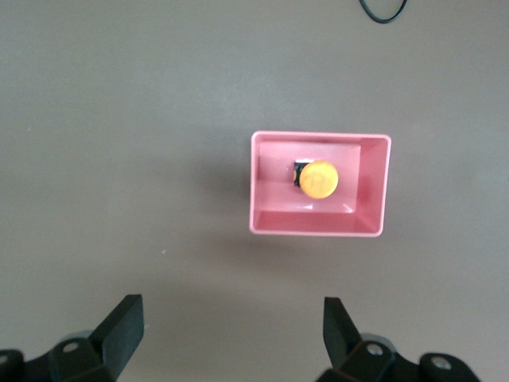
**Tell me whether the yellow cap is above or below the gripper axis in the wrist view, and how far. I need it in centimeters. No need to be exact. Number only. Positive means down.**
-6

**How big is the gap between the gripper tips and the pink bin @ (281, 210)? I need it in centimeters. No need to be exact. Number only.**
24

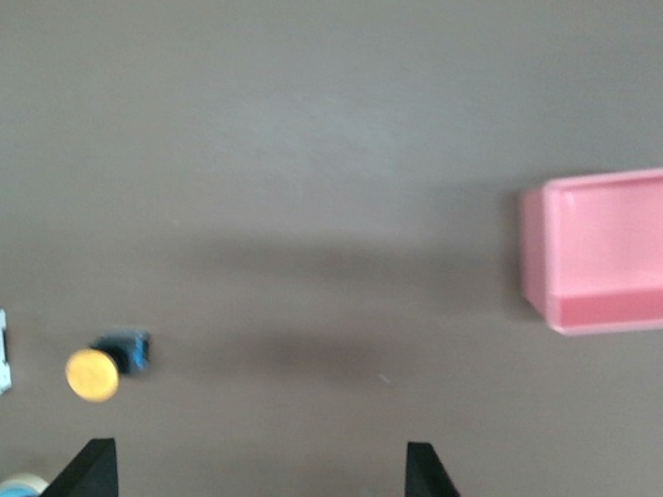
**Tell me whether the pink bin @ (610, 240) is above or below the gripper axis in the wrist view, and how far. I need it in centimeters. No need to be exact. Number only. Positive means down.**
-6

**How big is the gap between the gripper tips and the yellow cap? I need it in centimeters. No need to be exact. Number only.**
25

